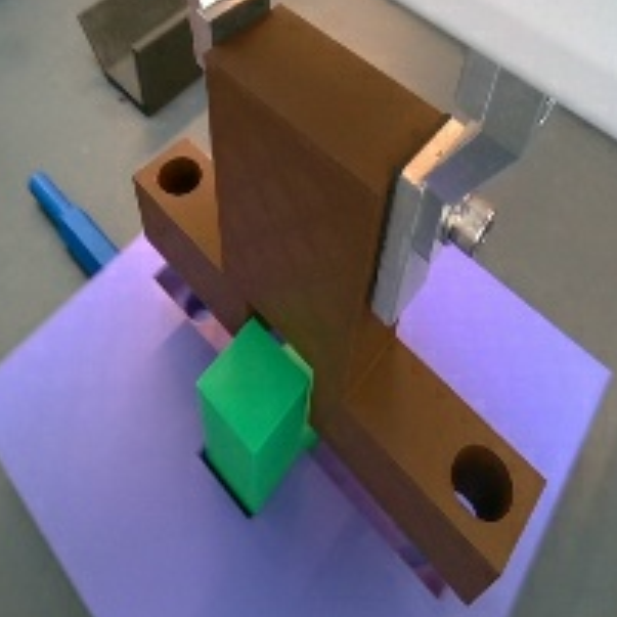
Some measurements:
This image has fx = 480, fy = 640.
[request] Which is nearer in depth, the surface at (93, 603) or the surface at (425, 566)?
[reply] The surface at (93, 603)
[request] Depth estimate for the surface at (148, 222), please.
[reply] 225mm
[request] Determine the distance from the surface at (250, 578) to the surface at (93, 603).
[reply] 63mm
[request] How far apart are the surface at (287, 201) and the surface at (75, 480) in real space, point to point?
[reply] 145mm
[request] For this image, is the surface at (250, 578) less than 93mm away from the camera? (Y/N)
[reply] N
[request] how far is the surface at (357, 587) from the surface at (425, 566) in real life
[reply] 45mm
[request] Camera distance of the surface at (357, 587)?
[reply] 199mm
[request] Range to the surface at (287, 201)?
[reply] 137mm
